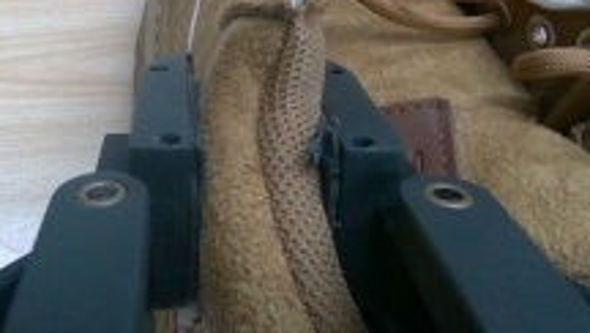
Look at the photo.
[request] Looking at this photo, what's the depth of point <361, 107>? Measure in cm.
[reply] 9.7 cm from the camera.
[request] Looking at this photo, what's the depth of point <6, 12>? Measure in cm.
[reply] 21.7 cm from the camera.
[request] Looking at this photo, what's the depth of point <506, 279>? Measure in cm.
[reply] 6.6 cm from the camera.
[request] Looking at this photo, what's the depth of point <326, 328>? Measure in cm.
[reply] 8.0 cm from the camera.
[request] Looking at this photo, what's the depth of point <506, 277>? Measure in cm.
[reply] 6.6 cm from the camera.
